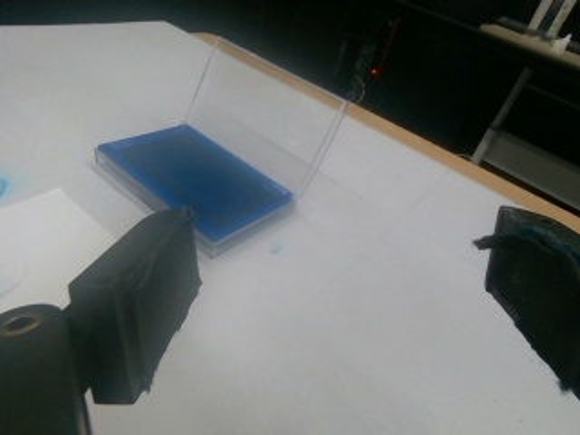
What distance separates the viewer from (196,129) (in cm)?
37.2

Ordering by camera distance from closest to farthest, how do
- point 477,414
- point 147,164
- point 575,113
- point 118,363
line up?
point 118,363 → point 477,414 → point 147,164 → point 575,113

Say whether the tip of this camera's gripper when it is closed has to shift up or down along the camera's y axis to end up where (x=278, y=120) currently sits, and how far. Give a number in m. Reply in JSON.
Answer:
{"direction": "up", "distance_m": 0.086}

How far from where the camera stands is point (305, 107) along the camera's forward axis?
12.12 inches

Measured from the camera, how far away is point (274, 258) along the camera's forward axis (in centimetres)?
27.4

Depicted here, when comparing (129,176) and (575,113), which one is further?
(575,113)

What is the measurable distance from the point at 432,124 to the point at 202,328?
176.0 centimetres

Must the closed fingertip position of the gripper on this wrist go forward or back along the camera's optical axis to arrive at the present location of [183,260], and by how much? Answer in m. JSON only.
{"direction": "back", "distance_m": 0.024}

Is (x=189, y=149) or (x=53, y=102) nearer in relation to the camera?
(x=189, y=149)

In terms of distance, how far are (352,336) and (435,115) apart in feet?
5.59

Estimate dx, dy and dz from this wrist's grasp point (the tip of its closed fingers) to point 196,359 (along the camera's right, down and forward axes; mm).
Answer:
(-62, 66, 92)

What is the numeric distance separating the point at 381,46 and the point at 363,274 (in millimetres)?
1860

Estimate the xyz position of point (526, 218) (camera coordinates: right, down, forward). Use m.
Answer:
(0.053, 0.000, 0.085)

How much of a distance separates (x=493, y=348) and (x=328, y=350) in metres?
0.11

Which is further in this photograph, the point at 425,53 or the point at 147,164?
the point at 425,53

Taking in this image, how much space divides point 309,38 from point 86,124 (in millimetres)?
1432

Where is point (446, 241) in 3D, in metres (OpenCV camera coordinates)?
(0.136, 0.021, 0.334)

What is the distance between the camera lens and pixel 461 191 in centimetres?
41.1

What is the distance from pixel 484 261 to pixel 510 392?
122 mm

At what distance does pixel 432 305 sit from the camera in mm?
268

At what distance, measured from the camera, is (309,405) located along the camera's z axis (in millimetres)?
197

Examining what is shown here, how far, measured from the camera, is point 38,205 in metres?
0.27

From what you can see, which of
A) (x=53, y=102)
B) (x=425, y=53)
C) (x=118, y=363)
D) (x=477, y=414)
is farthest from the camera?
(x=425, y=53)

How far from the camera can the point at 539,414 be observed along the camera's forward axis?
8.53 inches

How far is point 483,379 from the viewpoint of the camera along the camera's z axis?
0.23 metres

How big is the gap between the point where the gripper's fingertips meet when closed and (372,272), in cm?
18.0

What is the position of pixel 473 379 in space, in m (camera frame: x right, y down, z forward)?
(0.109, 0.096, 0.227)
